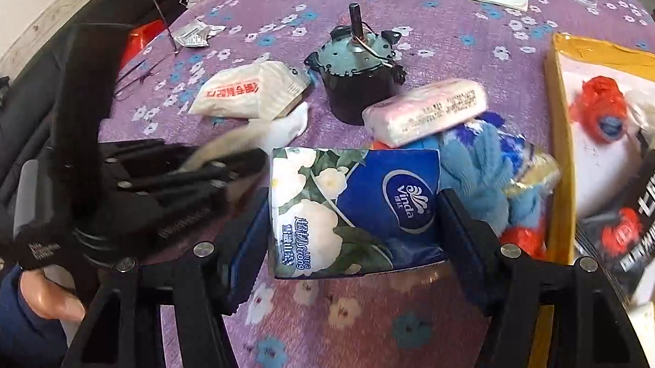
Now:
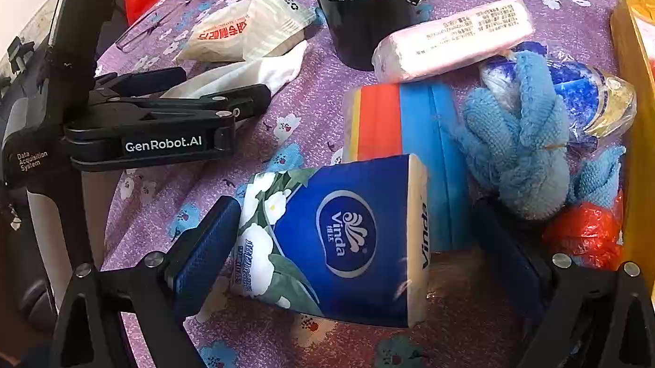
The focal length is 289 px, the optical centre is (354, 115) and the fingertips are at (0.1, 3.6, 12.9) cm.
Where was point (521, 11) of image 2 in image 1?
[480, 92]
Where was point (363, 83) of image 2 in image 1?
[357, 135]
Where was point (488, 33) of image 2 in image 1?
[454, 113]
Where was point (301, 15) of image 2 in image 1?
[301, 79]
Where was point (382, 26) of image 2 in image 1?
[371, 91]
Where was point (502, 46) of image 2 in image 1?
[465, 120]
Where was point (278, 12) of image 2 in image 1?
[283, 77]
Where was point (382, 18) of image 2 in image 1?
[371, 87]
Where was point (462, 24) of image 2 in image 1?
[435, 109]
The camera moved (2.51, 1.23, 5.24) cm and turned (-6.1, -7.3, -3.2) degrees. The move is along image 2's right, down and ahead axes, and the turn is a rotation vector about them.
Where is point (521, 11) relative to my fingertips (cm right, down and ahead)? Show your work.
Match in image 1: (480, 92)
Lens distortion: too large to triangulate
Depth by eye ≈ 12.1 cm
Right of the camera ≈ 8.4 cm
Down from the camera ≈ -5.3 cm
Offset = (right, down, depth) - fingertips = (8.4, -5.3, 12.1) - (0.1, 3.6, 12.9) = (8.3, -8.9, -0.8) cm
If I closed now, would that point be between the fingertips? no
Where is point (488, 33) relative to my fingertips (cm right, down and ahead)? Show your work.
Match in image 1: (454, 113)
Lens distortion: too large to triangulate
Depth by eye ≈ 11.9 cm
Right of the camera ≈ 6.2 cm
Down from the camera ≈ -3.8 cm
Offset = (right, down, depth) - fingertips = (6.2, -3.8, 11.9) - (0.1, 3.6, 12.9) = (6.1, -7.4, -1.0) cm
If I closed now, would that point be between the fingertips? no
